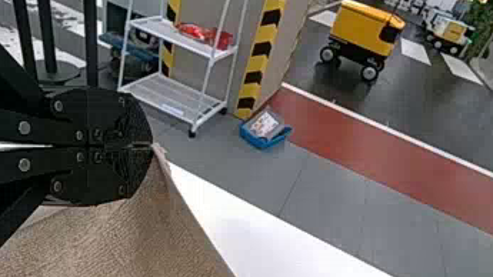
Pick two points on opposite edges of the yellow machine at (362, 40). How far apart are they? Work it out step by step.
True size ≈ 70.3 cm
Endpoints: (332, 27), (390, 52)
Size in the image = √((390 − 332)² + (52 − 27)²) = 63 px
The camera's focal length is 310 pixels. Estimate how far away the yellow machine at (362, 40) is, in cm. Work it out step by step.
Distance from the camera = focal length × true size ÷ size in the image = 310 × 70.3 ÷ 63 = 345.9 cm
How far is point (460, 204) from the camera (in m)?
2.008
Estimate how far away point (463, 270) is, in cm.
152.1
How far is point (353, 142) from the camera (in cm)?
232.0
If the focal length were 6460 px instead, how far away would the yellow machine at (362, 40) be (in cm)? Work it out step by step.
Distance from the camera = focal length × true size ÷ size in the image = 6460 × 70.3 ÷ 63 = 7208.5 cm
